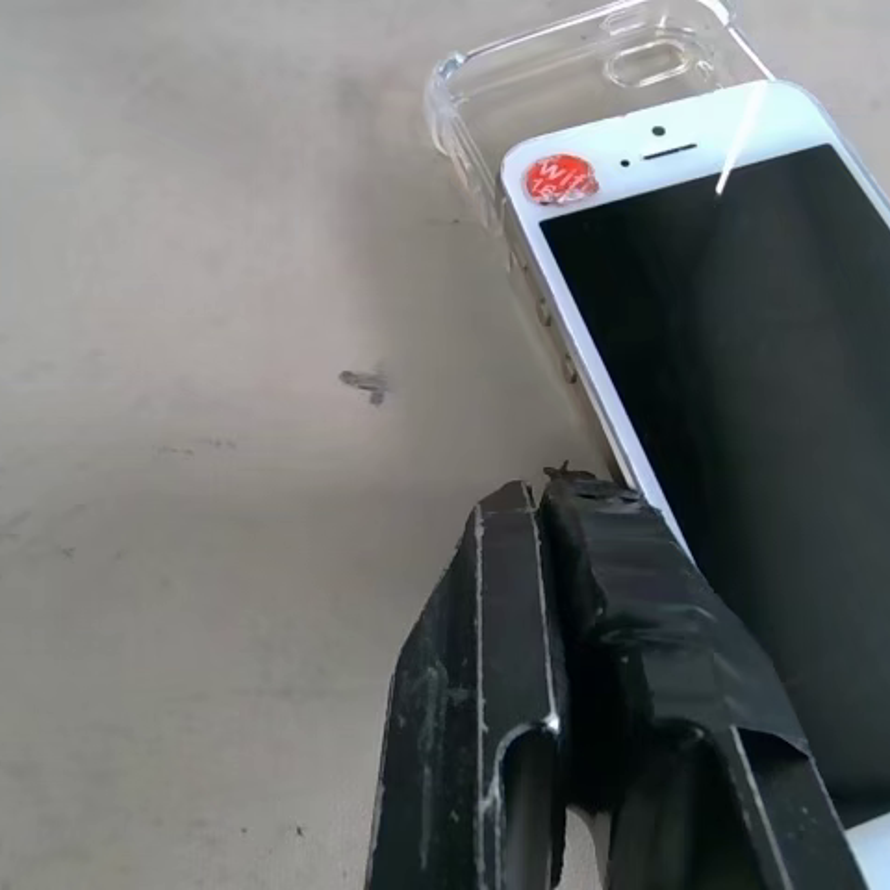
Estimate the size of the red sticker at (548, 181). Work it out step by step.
True size ≈ 1.1 cm
Endpoints: (525, 187), (591, 171)
Size in pixels = √((591 - 525)² + (187 - 171)²) = 68 px
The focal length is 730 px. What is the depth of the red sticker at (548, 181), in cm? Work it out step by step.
Depth = focal length · true size / size in pixels = 730 · 1.1 / 68 = 11.8 cm
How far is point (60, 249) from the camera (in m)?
0.125
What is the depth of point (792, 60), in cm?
13.4
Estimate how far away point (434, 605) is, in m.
0.071
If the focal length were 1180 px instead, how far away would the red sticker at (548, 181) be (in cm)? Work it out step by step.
Depth = focal length · true size / size in pixels = 1180 · 1.1 / 68 = 19.1 cm
